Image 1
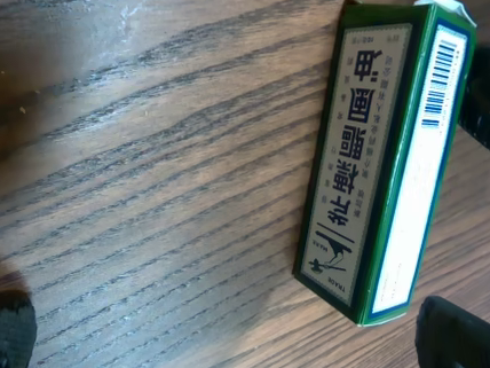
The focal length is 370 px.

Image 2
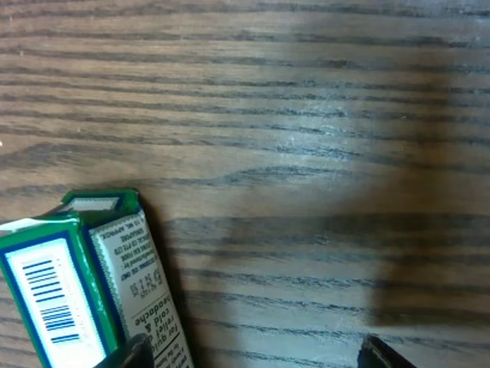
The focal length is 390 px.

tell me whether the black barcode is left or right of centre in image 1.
Right
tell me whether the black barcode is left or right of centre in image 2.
Left
